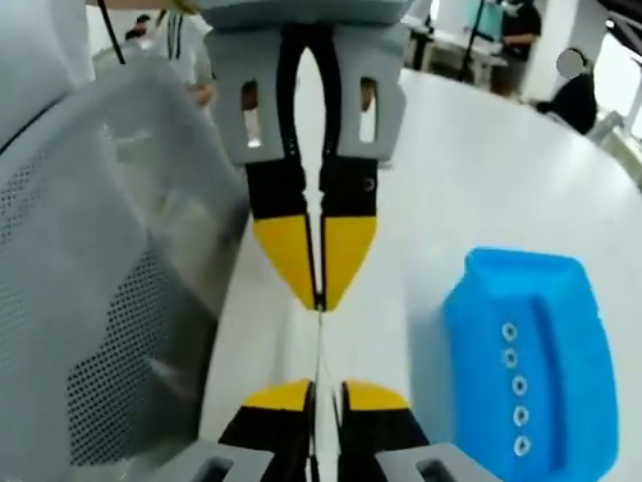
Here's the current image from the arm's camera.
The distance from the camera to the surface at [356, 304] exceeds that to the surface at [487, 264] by 3.3 centimetres.
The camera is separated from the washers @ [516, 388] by 13.3 centimetres.
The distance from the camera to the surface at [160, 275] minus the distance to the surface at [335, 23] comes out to 8.6 centimetres.
